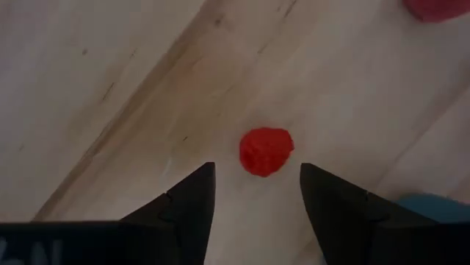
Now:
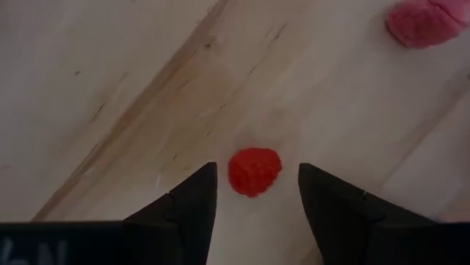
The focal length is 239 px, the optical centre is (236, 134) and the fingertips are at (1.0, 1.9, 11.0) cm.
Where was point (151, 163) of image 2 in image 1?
[162, 145]
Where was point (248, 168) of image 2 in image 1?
[260, 148]
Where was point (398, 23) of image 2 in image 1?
out of view
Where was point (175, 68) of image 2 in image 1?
[184, 45]
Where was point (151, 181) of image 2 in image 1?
[162, 164]
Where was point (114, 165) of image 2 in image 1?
[125, 147]
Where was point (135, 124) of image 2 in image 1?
[145, 104]
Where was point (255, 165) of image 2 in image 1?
[267, 145]
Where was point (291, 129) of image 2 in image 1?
[303, 108]
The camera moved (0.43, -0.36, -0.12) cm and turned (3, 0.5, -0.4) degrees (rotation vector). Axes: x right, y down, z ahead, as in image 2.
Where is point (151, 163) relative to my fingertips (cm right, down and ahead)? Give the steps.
Same point in image 1: (162, 145)
Lens distortion: small
Corrected for the turn = (162, 145) rotated by (-3, -0.5, 0.4) degrees = (159, 157)
Disparity in x = 159 - 151 = 8 px, too small to triangulate
Depth ≈ 12.0 cm
Right of the camera = (x - centre x) × depth / focal length = (151 - 236) × 12.0 / 239 = -4.3 cm
Down from the camera = (y - centre y) × depth / focal length = (163 - 134) × 12.0 / 239 = 1.5 cm
Offset = (right, down, depth) - fingertips = (-4.3, 1.5, 12.0) - (1.0, 1.9, 11.0) = (-5.3, -0.4, 1.0) cm
Would the fingertips close on that exact spot? no
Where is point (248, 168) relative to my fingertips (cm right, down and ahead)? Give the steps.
Same point in image 1: (260, 148)
Lens distortion: small
Corrected for the turn = (260, 148) rotated by (-3, -0.5, 0.4) degrees = (258, 161)
Disparity in x = 258 - 248 = 10 px
Pixels from centre = 258 - 236 = 22 px
Depth = (focal length × move right - pixels from centre × move ahead) / disparity = (239 × 0.43 - 22 × (-0.12)) / 10 = (102.77 - (-2.64)) / 10 = 105.41 / 10 = 10.5 cm
Right of the camera = (x - centre x) × depth / focal length = (248 - 236) × 10.5 / 239 = 0.5 cm
Down from the camera = (y - centre y) × depth / focal length = (168 - 134) × 10.5 / 239 = 1.5 cm
Offset = (right, down, depth) - fingertips = (0.5, 1.5, 10.5) - (1.0, 1.9, 11.0) = (-0.5, -0.4, -0.5) cm
Would the fingertips close on that exact spot? yes
